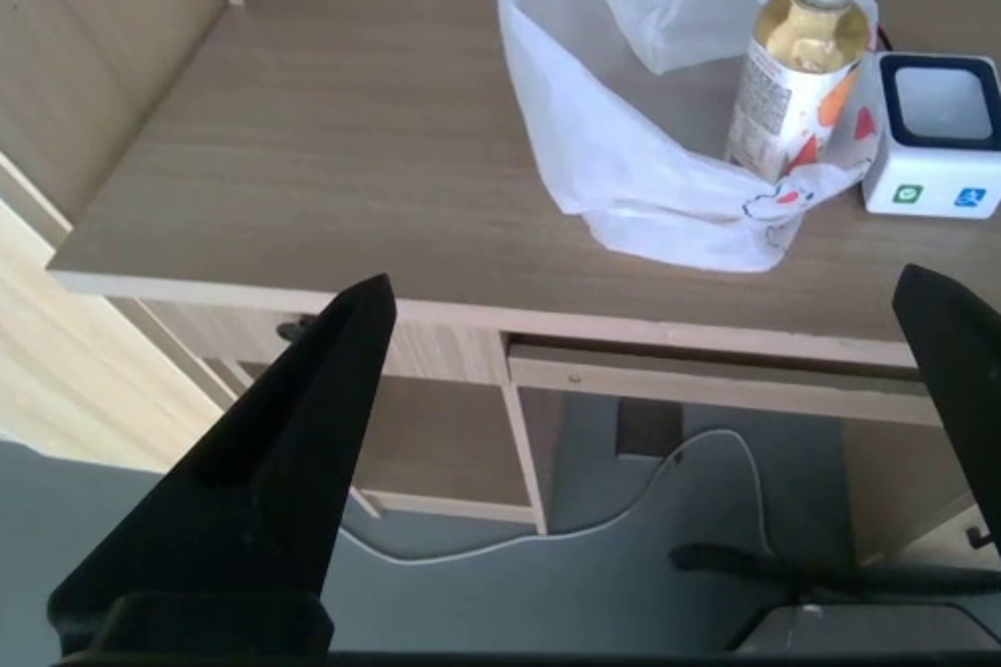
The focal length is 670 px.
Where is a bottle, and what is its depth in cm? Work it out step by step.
Position in the image: (808, 46)
Opposite edges: (751, 44), (855, 78)
Size in pixels = sqrt((855 - 751)^2 + (78 - 44)^2) = 109 px
True size ≈ 6.8 cm
Distance from the camera = focal length * true size / size in pixels = 670 * 6.8 / 109 = 41.8 cm
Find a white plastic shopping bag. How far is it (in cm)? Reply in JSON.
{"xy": [627, 20], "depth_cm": 54.5}
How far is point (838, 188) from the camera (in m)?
0.415
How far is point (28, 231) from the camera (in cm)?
49.7
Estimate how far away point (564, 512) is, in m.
1.070
